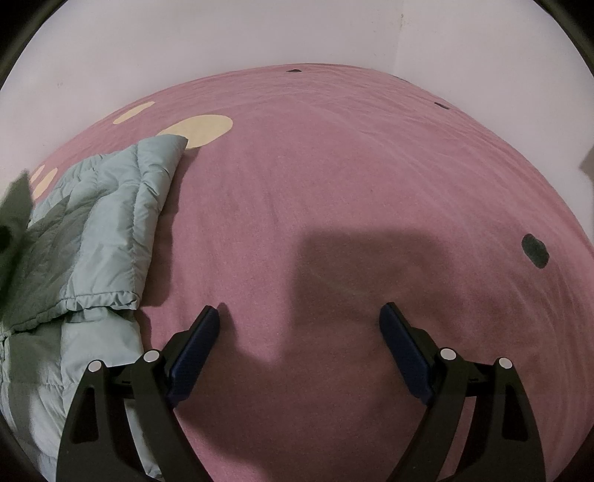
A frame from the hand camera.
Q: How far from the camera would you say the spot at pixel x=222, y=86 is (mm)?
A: 345 millimetres
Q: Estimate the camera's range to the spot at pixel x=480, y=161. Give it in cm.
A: 22.7 centimetres
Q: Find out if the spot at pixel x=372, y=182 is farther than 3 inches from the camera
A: yes
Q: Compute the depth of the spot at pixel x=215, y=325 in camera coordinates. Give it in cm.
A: 9.9 centimetres
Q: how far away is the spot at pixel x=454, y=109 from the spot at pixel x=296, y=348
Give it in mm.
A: 633 millimetres
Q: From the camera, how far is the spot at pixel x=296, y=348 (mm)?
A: 101 millimetres
